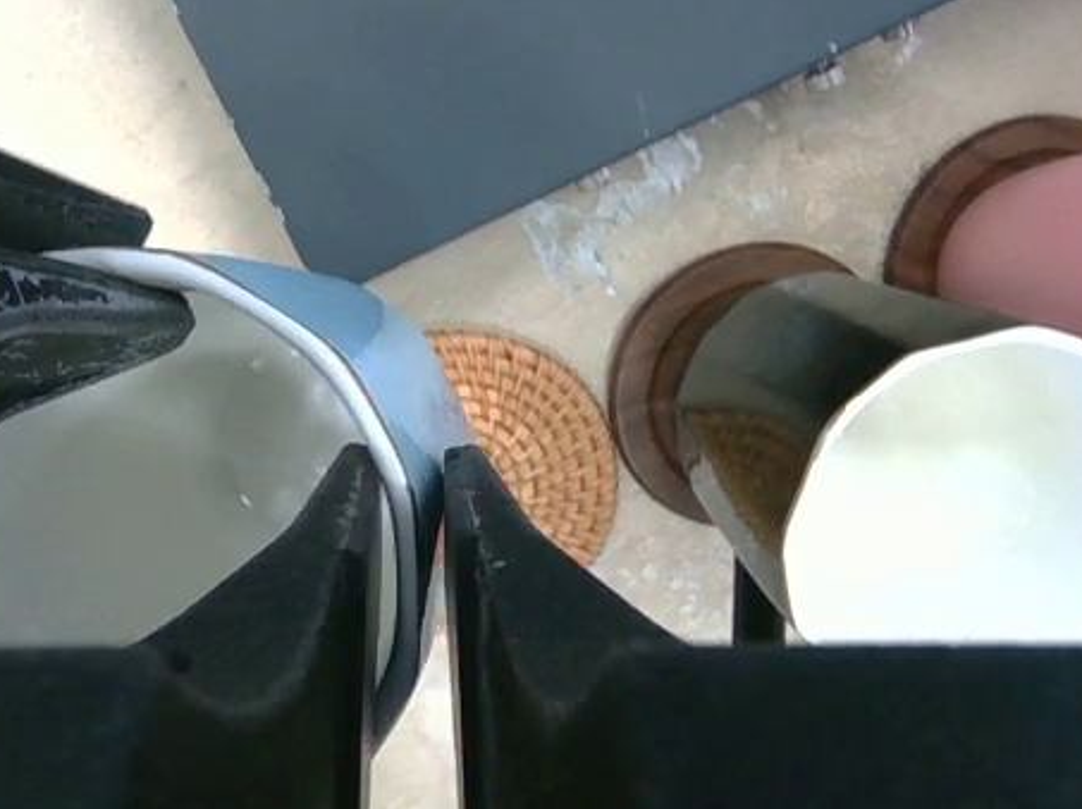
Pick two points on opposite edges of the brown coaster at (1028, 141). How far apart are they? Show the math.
Actual size ≈ 6.9 cm
Edges: (885, 265), (1076, 118)
Size in the image = sqrt((1076 - 885)^2 + (265 - 118)^2) = 241 px
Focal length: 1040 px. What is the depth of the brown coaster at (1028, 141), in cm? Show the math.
Depth = focal length * actual size / size in the image = 1040 * 6.9 / 241 = 29.8 cm
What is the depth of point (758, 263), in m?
0.30
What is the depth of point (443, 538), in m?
0.13
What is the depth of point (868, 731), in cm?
3.2
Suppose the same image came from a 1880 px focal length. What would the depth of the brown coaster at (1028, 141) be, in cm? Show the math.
Depth = focal length * actual size / size in the image = 1880 * 6.9 / 241 = 53.8 cm
